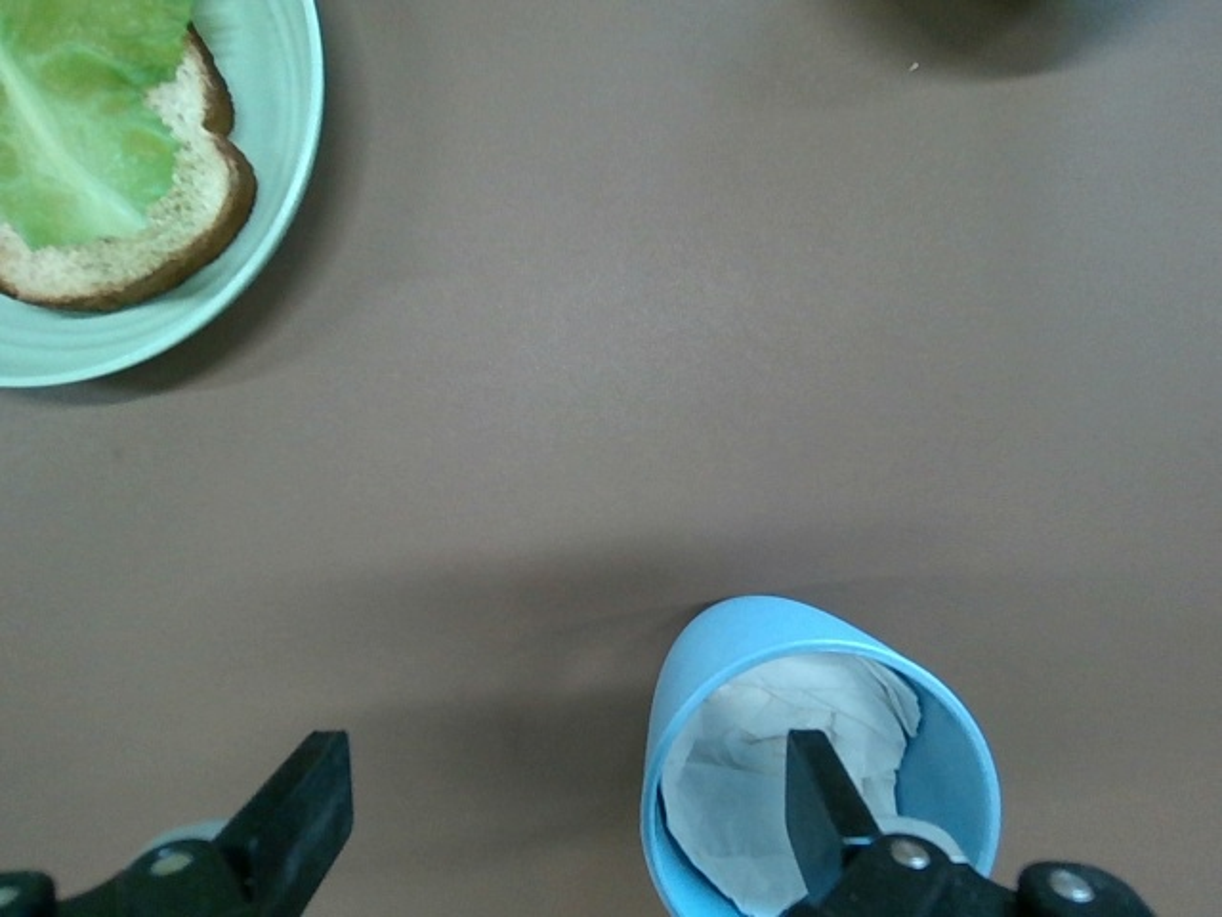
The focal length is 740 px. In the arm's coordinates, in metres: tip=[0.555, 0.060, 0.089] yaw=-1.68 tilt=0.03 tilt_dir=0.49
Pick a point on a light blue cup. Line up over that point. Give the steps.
Light blue cup: at (948, 788)
Going straight down, the gripper lands at: (593, 626)
Offset right in the picture ~ 0.090 m
Offset up in the picture ~ -0.018 m
Picture right, in the arm's axes = (cos(yaw), sin(yaw)) = (cos(-1.68), sin(-1.68)) = (-0.109, -0.994)
Picture up, in the arm's axes = (-sin(yaw), cos(yaw)) = (0.994, -0.109)
Move = offset right * picture right + offset up * picture up = 0.090 * (-0.109, -0.994) + (-0.018) * (0.994, -0.109) = (-0.028, -0.087) m
Goal = tip + move = (0.555, 0.060) + (-0.028, -0.087) = (0.527, -0.027) m
Length of the move = sqrt((-0.028)**2 + (-0.087)**2) = 0.091 m
Lined up before the move (within 0.02 m)? 0.091 >= 0.02, so no
